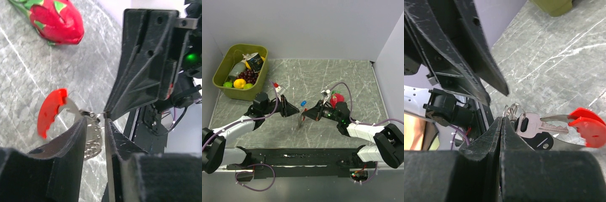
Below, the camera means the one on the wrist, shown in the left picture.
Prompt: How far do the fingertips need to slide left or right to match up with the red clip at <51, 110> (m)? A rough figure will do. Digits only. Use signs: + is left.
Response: 0.06

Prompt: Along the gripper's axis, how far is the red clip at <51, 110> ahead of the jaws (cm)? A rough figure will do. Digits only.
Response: 5

